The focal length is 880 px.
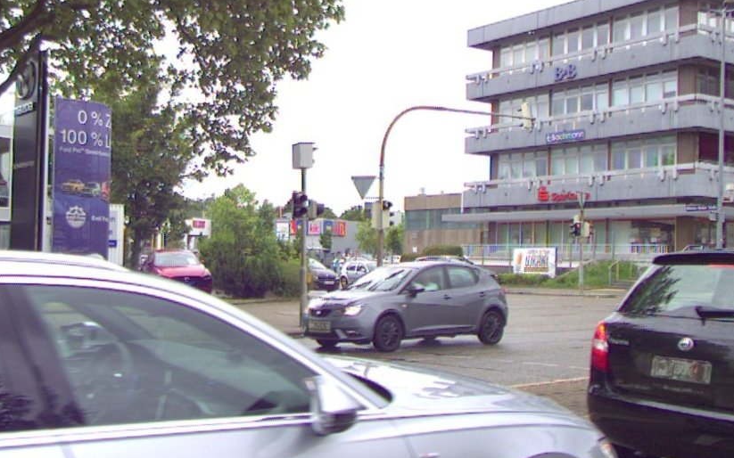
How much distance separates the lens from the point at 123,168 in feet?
127

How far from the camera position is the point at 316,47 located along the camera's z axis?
16398mm

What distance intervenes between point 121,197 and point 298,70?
24797 mm

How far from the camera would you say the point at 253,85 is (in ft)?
51.3

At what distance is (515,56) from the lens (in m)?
64.6

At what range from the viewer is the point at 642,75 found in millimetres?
58594

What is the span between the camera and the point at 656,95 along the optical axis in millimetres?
56202

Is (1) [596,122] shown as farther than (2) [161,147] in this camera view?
Yes

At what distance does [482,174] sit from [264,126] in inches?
1931

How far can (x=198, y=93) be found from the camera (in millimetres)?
17975

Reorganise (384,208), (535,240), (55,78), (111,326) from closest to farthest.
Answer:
(111,326), (384,208), (55,78), (535,240)

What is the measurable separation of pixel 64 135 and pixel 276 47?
16307 mm

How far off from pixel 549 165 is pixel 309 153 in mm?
44525

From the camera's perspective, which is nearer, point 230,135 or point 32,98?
point 230,135

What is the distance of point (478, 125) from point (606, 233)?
543 inches

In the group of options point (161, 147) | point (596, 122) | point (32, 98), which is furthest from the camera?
point (596, 122)

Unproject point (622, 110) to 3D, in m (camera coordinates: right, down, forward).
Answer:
(15.30, -7.04, 57.94)

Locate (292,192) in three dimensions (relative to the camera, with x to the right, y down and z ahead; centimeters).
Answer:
(-167, -76, 1916)

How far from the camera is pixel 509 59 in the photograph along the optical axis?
64.9 m

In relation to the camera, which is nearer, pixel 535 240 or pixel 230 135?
pixel 230 135

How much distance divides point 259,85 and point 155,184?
74.2ft

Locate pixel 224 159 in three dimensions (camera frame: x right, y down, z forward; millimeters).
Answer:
(-3021, -1421, 18299)

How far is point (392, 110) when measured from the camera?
28.4m
